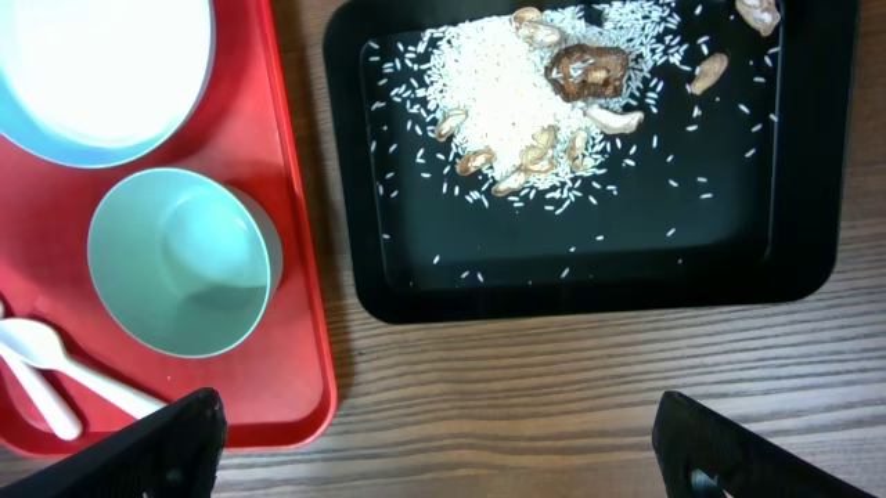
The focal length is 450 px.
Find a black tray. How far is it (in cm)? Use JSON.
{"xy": [752, 253], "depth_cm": 27.9}
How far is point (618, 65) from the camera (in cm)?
24.7
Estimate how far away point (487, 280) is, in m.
0.301
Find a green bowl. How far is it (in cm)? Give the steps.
Location: (186, 251)
Opposite edges: (145, 343), (214, 183)
Apparent size = sqrt((214 - 145)**2 + (343 - 183)**2) = 174 px
Real size ~ 11.2 cm
Depth = focal length * real size / apparent size = 450 * 11.2 / 174 = 29.0 cm
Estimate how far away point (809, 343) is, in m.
0.291
